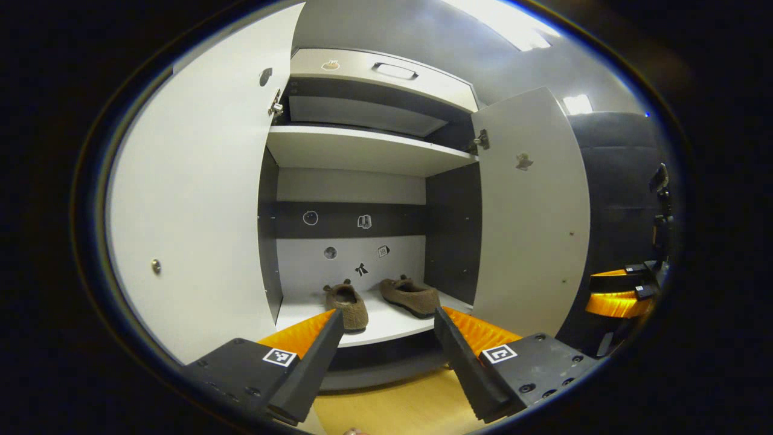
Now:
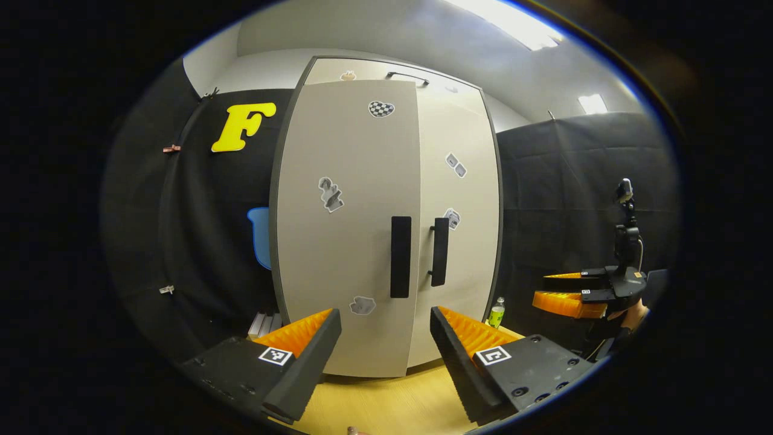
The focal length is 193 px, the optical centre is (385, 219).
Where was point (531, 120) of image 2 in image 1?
hidden
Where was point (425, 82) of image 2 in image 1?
[414, 74]
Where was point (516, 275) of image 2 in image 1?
hidden
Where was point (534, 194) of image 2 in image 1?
hidden
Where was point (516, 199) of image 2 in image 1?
hidden
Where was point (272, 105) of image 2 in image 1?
hidden
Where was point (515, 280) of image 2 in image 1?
hidden
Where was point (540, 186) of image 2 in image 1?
hidden
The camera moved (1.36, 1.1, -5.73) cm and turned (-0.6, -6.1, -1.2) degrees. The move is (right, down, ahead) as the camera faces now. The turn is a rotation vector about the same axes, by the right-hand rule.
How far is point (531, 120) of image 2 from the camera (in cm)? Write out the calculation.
Match in image 1: hidden, so can't triangulate
Estimated depth: about 201.2 cm
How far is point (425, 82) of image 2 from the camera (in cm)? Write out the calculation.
Match in image 1: (414, 74)
Lens distortion: too large to triangulate
Estimated depth: about 40.6 cm
